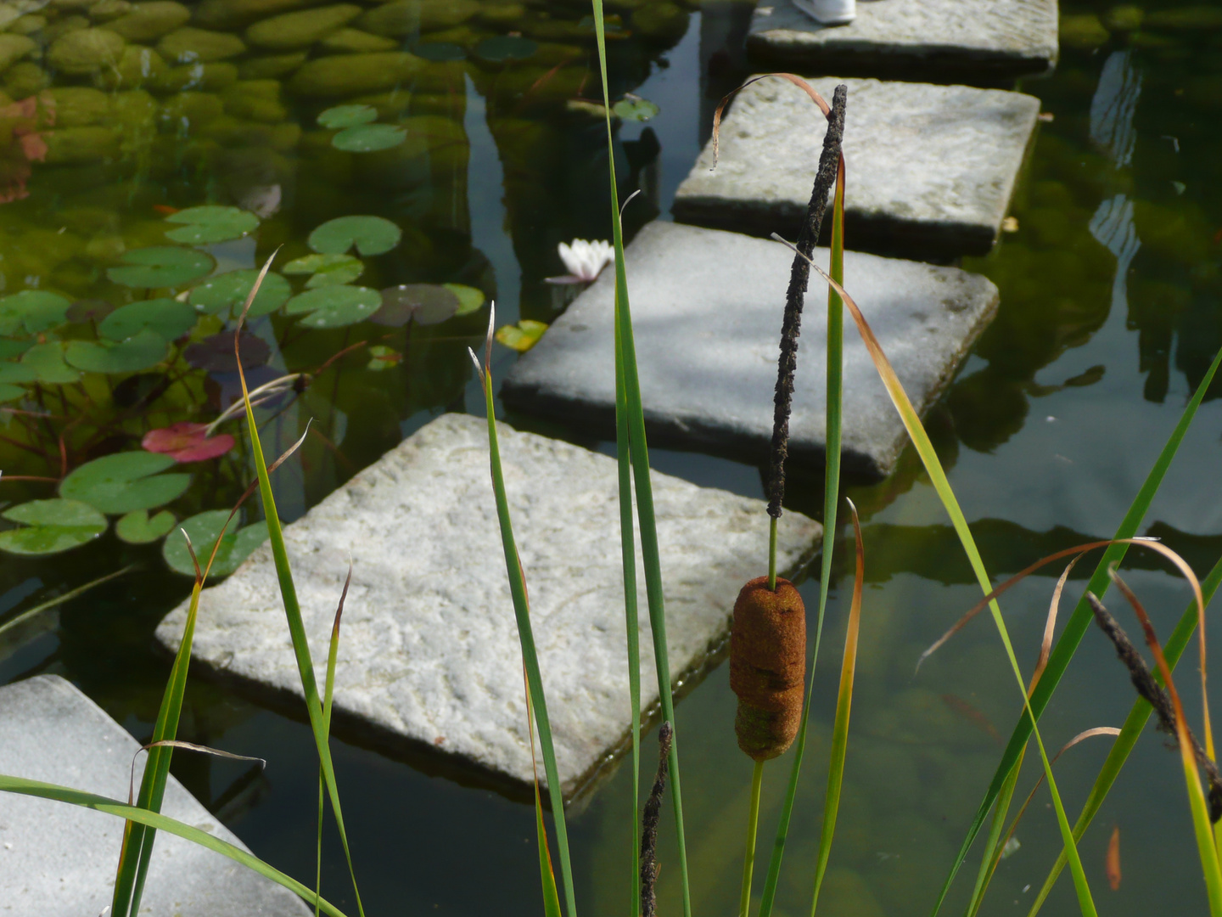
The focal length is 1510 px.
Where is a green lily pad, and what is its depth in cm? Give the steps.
Pixel: (125, 482)
Endpoints: (60, 486), (189, 478)
Size in pixels = sqrt((189 - 60)^2 + (486 - 478)^2) = 129 px
Real size: about 14.6 cm
Distance = focal length * real size / size in pixels = 1510 * 14.6 / 129 = 170.9 cm
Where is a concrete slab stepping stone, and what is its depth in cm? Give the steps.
Pixel: (464, 600)
Endpoints: (157, 635), (811, 552)
Size in pixels = sqrt((811 - 157)^2 + (635 - 552)^2) = 659 px
Real size: about 68.2 cm
Distance = focal length * real size / size in pixels = 1510 * 68.2 / 659 = 156.3 cm
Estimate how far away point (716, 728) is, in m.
1.455
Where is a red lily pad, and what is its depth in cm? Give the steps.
Pixel: (187, 441)
Endpoints: (141, 441), (232, 445)
Size in pixels = sqrt((232 - 141)^2 + (445 - 441)^2) = 91 px
Real size: about 10.6 cm
Distance = focal length * real size / size in pixels = 1510 * 10.6 / 91 = 175.9 cm
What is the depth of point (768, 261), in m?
2.061
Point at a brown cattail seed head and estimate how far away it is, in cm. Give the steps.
Pixel: (769, 666)
Endpoints: (766, 578), (766, 759)
Size in pixels = 759 - 578 = 181 px
Real size: about 11.3 cm
Distance = focal length * real size / size in pixels = 1510 * 11.3 / 181 = 94.3 cm
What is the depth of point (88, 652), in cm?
153.9
